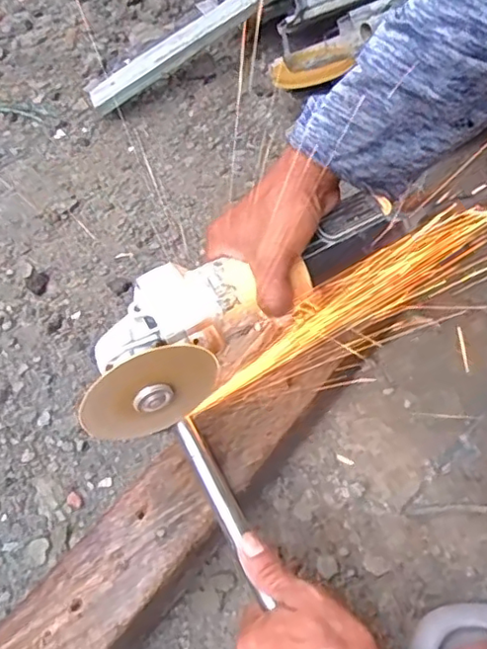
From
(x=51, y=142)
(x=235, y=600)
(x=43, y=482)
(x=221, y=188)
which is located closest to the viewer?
(x=235, y=600)

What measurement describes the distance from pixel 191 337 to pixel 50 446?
23.4cm

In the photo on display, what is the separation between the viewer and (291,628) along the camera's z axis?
38.1 centimetres

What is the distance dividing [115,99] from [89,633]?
2.312 ft

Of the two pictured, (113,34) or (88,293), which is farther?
(113,34)

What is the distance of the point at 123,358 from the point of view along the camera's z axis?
0.429 metres

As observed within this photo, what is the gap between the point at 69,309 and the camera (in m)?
0.682

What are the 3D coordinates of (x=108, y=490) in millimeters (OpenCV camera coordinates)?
(-125, 153, 553)

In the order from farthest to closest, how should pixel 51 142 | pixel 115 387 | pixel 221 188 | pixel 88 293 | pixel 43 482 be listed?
pixel 51 142 → pixel 221 188 → pixel 88 293 → pixel 43 482 → pixel 115 387

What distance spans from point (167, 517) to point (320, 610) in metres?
0.138

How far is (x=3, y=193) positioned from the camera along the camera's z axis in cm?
81.1

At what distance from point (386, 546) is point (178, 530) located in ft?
0.571

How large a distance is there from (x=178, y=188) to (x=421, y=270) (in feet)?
1.337

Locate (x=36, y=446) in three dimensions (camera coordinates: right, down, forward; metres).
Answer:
(-0.202, 0.119, 0.579)

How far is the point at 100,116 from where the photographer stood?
2.940ft

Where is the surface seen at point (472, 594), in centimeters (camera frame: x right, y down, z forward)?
(17.8, 20.9, 47.1)

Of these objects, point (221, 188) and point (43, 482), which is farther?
point (221, 188)

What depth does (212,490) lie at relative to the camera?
0.458m

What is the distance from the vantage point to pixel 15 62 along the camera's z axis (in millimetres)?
996

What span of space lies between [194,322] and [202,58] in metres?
0.637

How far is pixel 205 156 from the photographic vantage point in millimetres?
826

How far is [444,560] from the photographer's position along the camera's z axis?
19.06 inches
